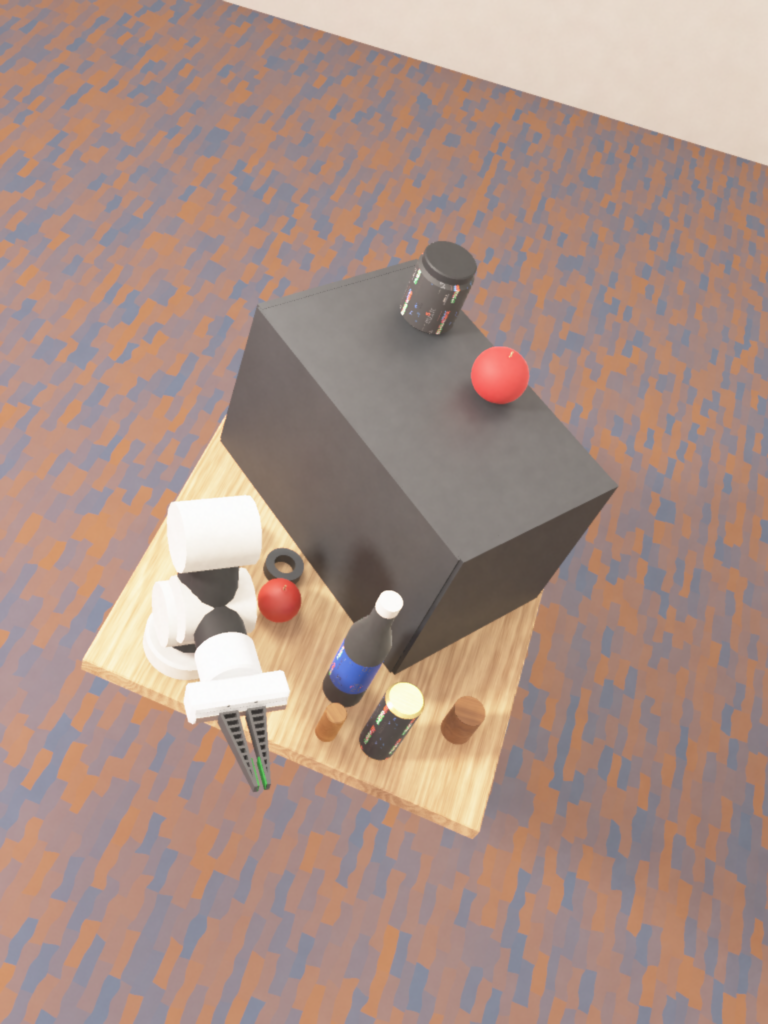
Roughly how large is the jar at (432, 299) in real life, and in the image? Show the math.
Physical size ≈ 13.1 cm
Edge pixels: (419, 330), (457, 244)
Size in the image = √((457 − 419)² + (330 − 244)²) = 94 px
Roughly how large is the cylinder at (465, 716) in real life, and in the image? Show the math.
Physical size ≈ 7.0 cm
Edge pixels: (448, 740), (477, 700)
Size in the image = √((477 − 448)² + (740 − 700)²) = 49 px
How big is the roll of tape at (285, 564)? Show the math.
Physical size ≈ 5.7 cm
Edge pixels: (264, 562), (303, 567)
Size in the image = √((303 − 264)² + (567 − 562)²) = 39 px
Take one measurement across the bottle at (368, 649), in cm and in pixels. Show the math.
Physical size ≈ 5.7 cm
Edge pixels: (345, 638), (384, 658)
Size in the image = √((384 − 345)² + (658 − 638)²) = 44 px
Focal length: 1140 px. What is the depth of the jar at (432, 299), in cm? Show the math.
Depth = focal length × physical size ÷ size in the image = 1140 × 13.1 ÷ 94 = 158.9 cm
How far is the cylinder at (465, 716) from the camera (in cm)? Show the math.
Depth = focal length × physical size ÷ size in the image = 1140 × 7.0 ÷ 49 = 162.9 cm
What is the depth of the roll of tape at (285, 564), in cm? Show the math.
Depth = focal length × physical size ÷ size in the image = 1140 × 5.7 ÷ 39 = 166.6 cm
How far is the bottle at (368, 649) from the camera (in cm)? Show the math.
Depth = focal length × physical size ÷ size in the image = 1140 × 5.7 ÷ 44 = 147.7 cm
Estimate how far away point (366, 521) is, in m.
1.547
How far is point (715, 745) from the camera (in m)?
2.662
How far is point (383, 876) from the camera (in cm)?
223.7
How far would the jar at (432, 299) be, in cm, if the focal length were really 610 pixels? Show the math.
Depth = focal length × physical size ÷ size in the image = 610 × 13.1 ÷ 94 = 85.0 cm
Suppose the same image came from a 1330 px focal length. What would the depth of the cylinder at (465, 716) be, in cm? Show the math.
Depth = focal length × physical size ÷ size in the image = 1330 × 7.0 ÷ 49 = 190.0 cm
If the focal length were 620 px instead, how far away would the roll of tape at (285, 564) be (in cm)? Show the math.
Depth = focal length × physical size ÷ size in the image = 620 × 5.7 ÷ 39 = 90.6 cm
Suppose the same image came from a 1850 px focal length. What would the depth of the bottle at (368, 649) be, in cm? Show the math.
Depth = focal length × physical size ÷ size in the image = 1850 × 5.7 ÷ 44 = 239.7 cm
